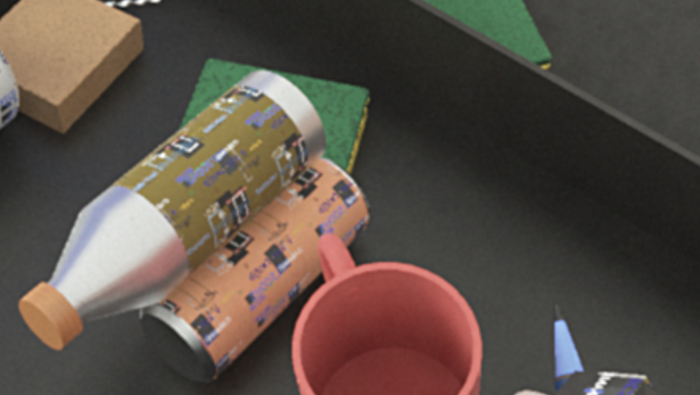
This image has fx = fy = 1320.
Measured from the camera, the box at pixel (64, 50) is 31 inches away.
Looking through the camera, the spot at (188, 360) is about 26 inches away.
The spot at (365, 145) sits 31 inches from the camera.
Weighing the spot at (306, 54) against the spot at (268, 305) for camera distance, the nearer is the spot at (268, 305).
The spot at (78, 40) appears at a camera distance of 31 inches.
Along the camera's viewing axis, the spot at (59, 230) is 29 inches out.
